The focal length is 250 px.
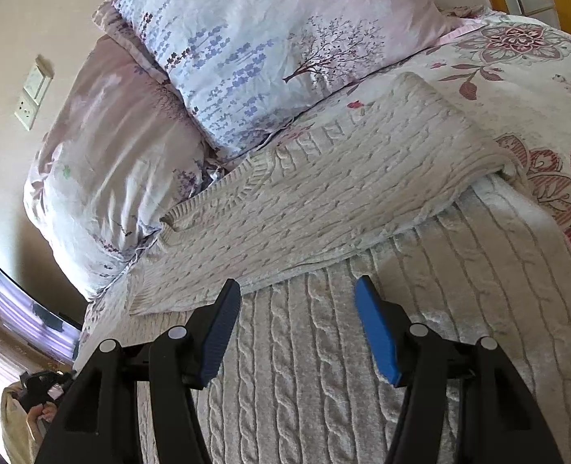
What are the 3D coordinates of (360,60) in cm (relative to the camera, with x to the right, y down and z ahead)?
(9.2, -21.3, 24.8)

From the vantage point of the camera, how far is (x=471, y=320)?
0.258ft

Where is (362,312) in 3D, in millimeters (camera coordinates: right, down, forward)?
(33, 35, 101)

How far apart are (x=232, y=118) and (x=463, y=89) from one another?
274mm

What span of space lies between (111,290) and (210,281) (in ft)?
1.317

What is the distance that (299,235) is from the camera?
17.6 cm

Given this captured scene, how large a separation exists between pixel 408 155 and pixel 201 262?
0.689ft

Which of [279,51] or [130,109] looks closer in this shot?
[279,51]

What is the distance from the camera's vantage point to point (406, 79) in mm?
173

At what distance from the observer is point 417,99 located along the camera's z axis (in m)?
0.153

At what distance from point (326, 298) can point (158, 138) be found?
321 mm

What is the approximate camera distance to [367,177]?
6.38 inches

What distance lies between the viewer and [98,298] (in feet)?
1.582

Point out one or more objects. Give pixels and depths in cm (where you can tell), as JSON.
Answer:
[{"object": "flowered bedspread", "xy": [543, 89]}, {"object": "pillows", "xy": [257, 35], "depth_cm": 22.6}]

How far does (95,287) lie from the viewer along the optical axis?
0.448 meters

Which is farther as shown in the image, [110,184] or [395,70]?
[110,184]

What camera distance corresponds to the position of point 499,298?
0.074 meters

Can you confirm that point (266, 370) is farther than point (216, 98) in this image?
No
